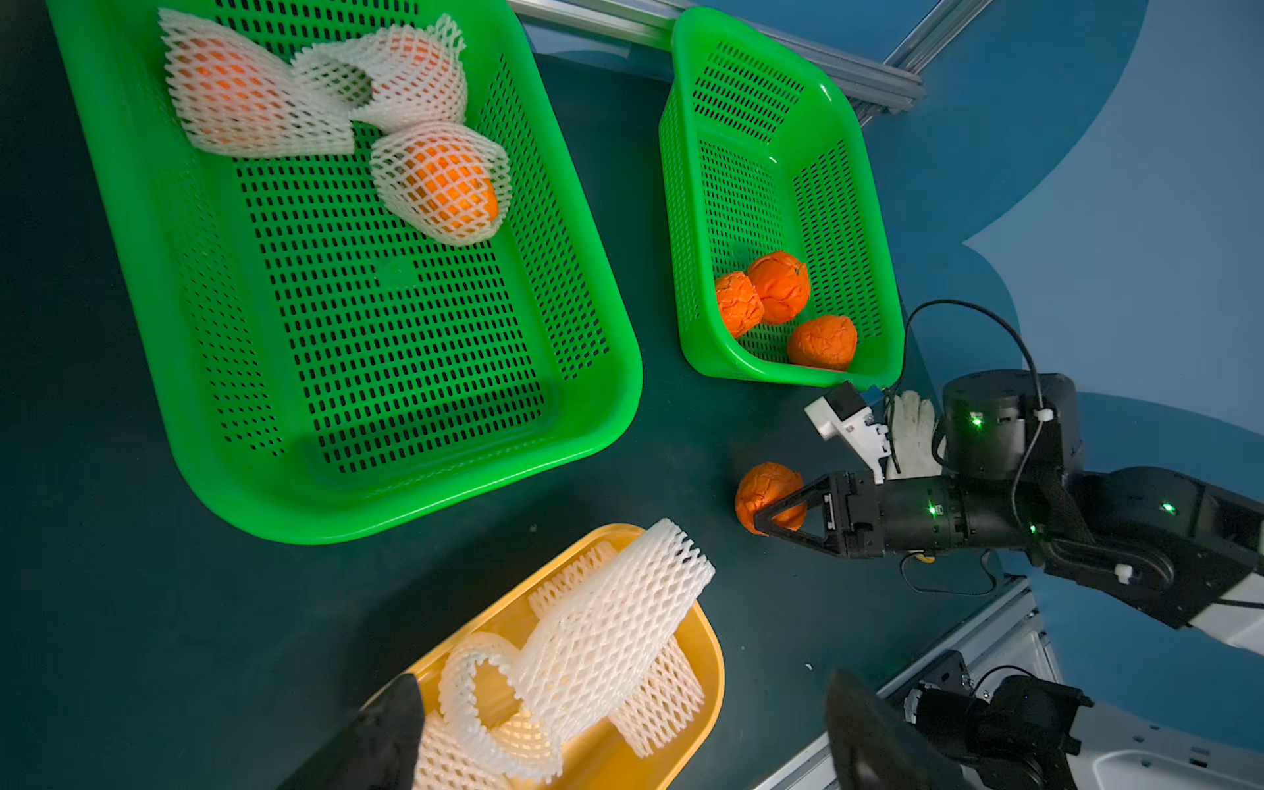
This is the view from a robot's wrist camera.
the depth move for the white work glove to reach the green perforated basket @ (379, 371), relative to the camera, is closer
Toward the white work glove, the yellow tray @ (599, 761) must move in the image in this vertical direction: up.
In image terms, the vertical direction the orange @ (779, 275) must move to reach the yellow tray @ (599, 761) is down.
